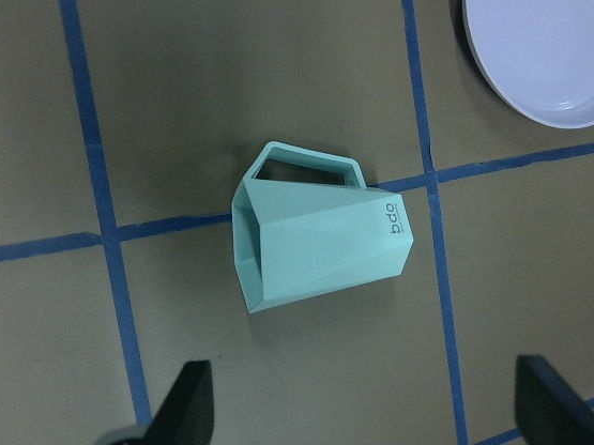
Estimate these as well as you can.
**Give me the fingertip distance to the plate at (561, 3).**
39.5cm

